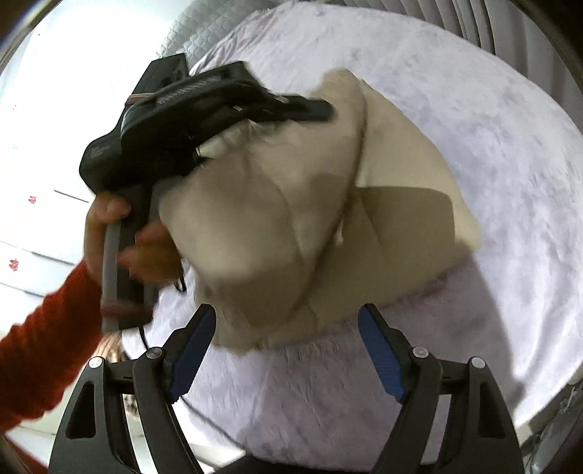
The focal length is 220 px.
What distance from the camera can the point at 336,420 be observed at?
0.180 m

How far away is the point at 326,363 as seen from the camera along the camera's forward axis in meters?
0.213

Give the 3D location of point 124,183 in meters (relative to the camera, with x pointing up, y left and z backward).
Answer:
(0.044, 0.109, -0.118)

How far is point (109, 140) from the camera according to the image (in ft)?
0.316

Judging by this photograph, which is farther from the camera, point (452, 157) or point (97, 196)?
point (452, 157)

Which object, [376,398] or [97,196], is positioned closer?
[97,196]

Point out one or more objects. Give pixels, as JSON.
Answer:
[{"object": "red sleeve", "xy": [44, 346]}]

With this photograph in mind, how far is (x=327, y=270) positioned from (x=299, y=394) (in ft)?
0.479

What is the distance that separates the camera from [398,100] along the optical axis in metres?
0.250

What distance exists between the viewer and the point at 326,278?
213mm

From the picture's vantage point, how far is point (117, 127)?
0.321 ft

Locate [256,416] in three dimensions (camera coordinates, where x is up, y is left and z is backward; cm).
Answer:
(-22.1, 3.9, -23.4)

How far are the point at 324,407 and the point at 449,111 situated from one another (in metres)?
0.395

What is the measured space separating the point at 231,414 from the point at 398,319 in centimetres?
26.9

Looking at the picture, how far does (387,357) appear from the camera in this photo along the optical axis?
0.076 meters

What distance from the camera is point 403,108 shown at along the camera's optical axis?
243 millimetres

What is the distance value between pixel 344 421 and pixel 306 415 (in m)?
0.045
